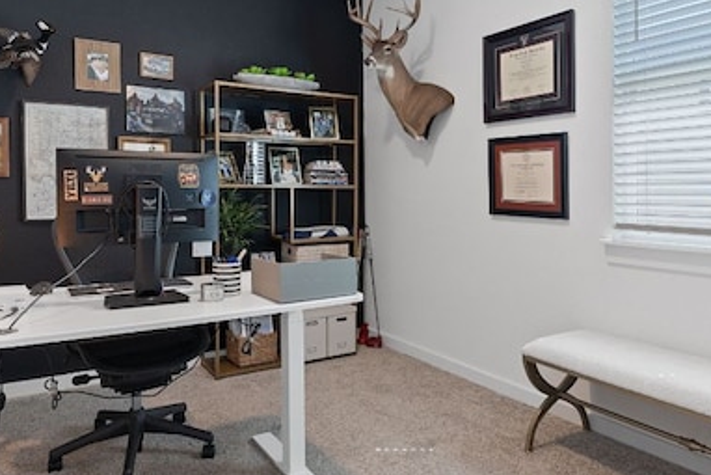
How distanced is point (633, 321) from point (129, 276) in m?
2.27

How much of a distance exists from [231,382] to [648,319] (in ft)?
7.58

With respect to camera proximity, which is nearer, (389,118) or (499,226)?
(499,226)

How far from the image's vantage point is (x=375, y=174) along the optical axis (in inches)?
170

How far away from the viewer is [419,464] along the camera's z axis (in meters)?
2.51

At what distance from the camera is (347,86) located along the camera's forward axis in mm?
4353

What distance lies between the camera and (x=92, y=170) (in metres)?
2.08

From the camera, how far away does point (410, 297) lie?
4036mm

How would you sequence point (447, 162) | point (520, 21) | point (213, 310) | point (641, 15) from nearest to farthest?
point (213, 310)
point (641, 15)
point (520, 21)
point (447, 162)

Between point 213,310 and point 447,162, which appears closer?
point 213,310

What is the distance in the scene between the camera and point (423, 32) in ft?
12.3

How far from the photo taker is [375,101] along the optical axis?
4268mm

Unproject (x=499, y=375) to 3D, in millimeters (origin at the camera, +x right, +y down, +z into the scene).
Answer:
(832, 785, 3355)

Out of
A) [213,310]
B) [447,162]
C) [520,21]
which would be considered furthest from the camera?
[447,162]

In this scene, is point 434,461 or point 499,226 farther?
point 499,226

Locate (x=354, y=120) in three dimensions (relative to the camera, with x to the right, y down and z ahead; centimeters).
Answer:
(-1, -91, 427)

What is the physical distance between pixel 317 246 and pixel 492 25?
73.4 inches

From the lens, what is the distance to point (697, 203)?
7.79ft

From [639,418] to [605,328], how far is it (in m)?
0.40

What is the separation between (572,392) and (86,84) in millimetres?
3222

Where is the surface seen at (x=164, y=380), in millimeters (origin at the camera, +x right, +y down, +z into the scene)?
(-790, 584, 2371)

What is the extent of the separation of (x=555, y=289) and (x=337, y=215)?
75.8 inches

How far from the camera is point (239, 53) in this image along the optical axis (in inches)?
152
